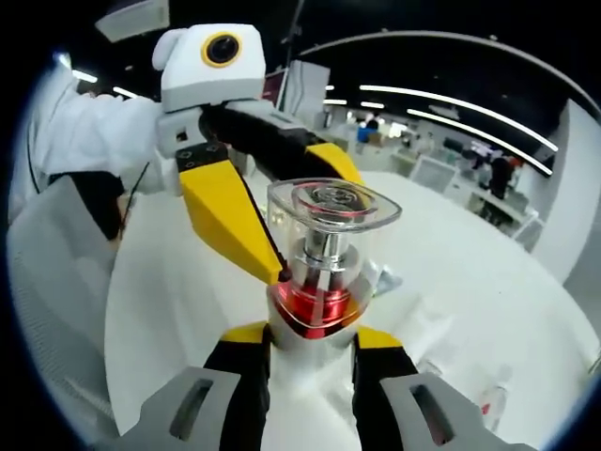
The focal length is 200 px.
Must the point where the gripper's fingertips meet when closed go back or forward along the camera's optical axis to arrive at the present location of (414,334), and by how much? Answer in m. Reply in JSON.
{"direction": "forward", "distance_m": 0.050}

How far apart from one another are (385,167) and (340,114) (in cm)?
263.8

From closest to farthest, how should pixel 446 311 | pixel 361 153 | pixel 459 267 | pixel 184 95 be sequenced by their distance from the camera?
pixel 184 95
pixel 446 311
pixel 459 267
pixel 361 153

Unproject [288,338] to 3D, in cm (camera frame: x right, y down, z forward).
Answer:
(-1.1, 4.7, 8.0)

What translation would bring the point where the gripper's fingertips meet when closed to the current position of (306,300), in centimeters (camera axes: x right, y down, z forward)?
(-1.3, -3.2, -6.1)

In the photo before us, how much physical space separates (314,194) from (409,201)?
0.658 m

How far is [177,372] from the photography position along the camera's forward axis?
118 millimetres

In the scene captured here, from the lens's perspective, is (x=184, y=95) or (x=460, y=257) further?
(x=460, y=257)

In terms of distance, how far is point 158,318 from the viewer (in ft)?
0.519

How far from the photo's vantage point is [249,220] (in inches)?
2.38

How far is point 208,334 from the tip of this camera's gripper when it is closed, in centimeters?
13.2

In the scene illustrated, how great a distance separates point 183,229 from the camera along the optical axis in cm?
30.8

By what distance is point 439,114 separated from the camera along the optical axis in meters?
3.145

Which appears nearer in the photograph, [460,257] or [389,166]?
[460,257]

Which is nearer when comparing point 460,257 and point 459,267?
point 459,267

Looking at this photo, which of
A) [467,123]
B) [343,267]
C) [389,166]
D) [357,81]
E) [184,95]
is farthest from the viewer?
[357,81]

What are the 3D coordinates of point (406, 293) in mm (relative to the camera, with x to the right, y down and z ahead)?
(135, 85, 256)

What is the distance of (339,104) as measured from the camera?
406.3cm

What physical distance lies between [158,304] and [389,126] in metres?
4.442

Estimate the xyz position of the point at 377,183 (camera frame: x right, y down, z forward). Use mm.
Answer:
(256, -201, 744)

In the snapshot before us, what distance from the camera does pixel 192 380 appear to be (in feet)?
0.154

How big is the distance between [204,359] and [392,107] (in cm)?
497.7

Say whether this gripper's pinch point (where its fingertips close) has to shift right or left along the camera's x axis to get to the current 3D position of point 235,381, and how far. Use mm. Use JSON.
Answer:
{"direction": "left", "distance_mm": 39}

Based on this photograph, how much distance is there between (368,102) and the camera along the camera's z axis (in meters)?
3.787

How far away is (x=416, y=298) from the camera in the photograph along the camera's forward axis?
0.815 feet

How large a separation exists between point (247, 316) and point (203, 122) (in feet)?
0.615

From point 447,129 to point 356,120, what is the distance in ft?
6.818
